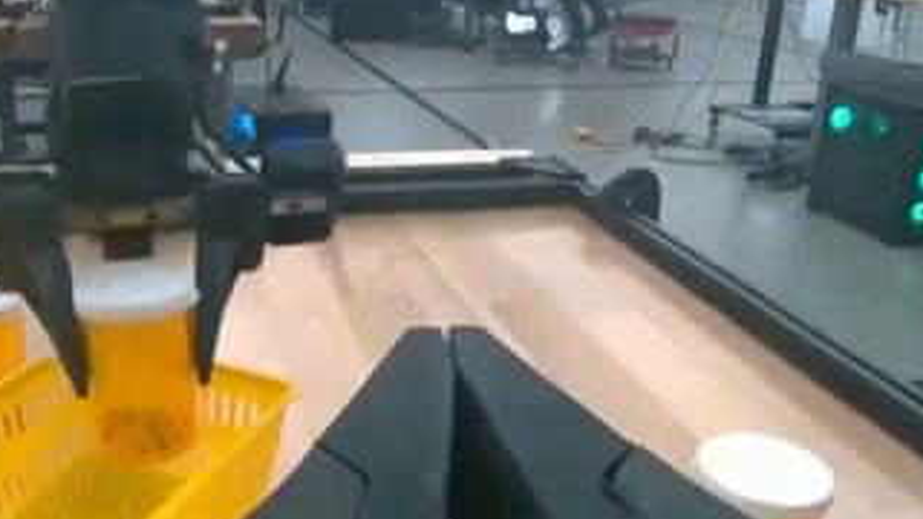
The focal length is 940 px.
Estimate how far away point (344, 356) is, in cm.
54.5
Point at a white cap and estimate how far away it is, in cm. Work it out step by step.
Location: (762, 474)
Opposite edges: (701, 444), (825, 506)
Size in pixels = √((825 - 701)² + (506 - 444)²) = 139 px
True size ≈ 4.8 cm
Depth = focal length × true size / size in pixels = 940 × 4.8 / 139 = 32.5 cm
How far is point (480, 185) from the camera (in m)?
0.815
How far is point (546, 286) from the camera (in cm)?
65.6
